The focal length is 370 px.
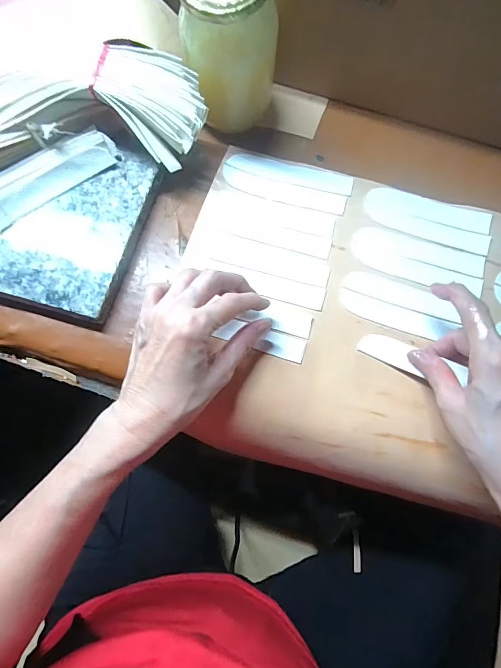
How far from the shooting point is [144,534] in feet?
1.44

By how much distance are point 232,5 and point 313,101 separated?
0.16m

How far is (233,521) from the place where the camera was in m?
0.49

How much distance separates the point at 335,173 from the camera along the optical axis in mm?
371

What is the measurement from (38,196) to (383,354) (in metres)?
0.34

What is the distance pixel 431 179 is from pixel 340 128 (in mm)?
106

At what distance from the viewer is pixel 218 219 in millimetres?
352

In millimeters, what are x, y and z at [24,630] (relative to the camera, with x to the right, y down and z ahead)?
(-152, 199, 249)

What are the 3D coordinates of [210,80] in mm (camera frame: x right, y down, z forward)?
(-34, -219, 320)

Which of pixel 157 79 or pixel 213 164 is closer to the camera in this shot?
pixel 157 79

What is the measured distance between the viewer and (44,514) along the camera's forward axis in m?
0.24

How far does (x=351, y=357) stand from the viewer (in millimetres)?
322

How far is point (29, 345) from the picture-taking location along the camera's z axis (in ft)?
1.08

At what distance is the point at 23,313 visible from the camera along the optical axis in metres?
0.32

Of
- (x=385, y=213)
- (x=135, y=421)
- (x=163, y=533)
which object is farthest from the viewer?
(x=163, y=533)

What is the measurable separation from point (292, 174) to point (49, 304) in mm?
258

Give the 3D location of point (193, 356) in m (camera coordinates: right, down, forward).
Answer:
(-0.038, 0.015, 0.247)

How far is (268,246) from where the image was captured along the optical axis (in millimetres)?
351

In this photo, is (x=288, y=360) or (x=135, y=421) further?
(x=288, y=360)

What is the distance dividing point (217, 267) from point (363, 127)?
213 millimetres

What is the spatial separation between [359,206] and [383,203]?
0.078ft

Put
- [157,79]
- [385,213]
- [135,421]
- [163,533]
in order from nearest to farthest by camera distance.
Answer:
[135,421] < [157,79] < [385,213] < [163,533]

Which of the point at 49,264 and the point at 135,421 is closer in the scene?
the point at 135,421
